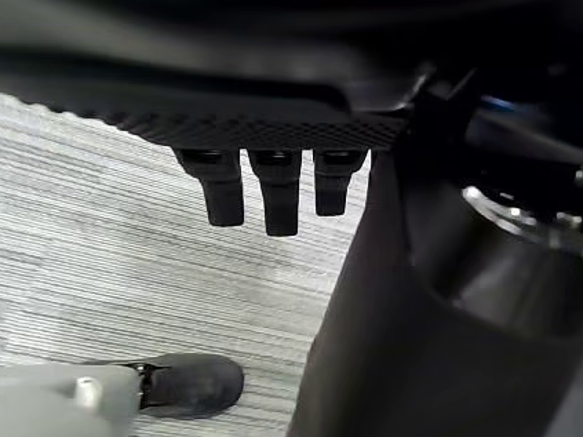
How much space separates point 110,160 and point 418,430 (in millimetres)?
589

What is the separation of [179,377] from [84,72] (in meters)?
0.497

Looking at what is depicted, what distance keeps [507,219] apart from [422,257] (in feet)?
0.052

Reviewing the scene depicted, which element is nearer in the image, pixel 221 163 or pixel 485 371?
pixel 485 371

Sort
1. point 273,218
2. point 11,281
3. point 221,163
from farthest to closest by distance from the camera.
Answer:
1. point 11,281
2. point 273,218
3. point 221,163

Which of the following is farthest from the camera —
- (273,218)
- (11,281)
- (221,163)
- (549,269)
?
(11,281)

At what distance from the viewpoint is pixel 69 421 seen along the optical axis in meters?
0.207

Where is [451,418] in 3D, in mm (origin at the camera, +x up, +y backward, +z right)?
(-40, -82, 32)

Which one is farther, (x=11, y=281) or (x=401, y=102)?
(x=11, y=281)

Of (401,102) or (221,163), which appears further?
(221,163)

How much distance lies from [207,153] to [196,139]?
1.6cm

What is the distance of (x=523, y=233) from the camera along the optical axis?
0.203 feet

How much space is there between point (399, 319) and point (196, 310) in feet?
1.730

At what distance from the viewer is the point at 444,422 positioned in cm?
8.3

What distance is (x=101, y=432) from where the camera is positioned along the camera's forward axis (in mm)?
223

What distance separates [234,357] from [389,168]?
1.764 ft

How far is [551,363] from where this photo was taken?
2.64 inches

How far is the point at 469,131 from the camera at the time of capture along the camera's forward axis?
68mm

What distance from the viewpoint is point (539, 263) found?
2.42 inches

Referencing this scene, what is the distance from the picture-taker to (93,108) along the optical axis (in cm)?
7.8

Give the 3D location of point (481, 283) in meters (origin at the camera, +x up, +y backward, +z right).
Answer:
(-0.011, -0.067, 0.032)

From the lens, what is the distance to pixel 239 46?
6.1 centimetres

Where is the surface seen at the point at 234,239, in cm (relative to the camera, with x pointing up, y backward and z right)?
(-2.8, -60.0, -7.7)
